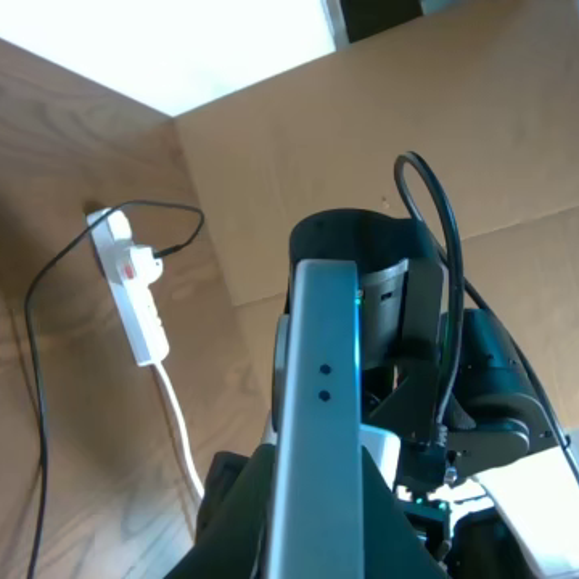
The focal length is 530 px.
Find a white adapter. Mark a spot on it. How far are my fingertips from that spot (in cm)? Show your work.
Where the fingertips would meet: at (299, 475), depth ≈ 9.5 cm
White adapter: at (131, 264), depth ≈ 64.9 cm
Ahead = object depth - fingertip depth = 64.9 - 9.5 = 55.4 cm
Right of the fingertips ≈ -21.5 cm
Down from the fingertips ≈ -6.6 cm
Straight-line distance = sqrt(ahead^2 + right^2 + down^2) = sqrt(55.4^2 + (-21.5)^2 + (-6.6)^2) = 59.8 cm
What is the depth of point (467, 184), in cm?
96.4
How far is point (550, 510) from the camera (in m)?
0.33
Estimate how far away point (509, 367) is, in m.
0.28
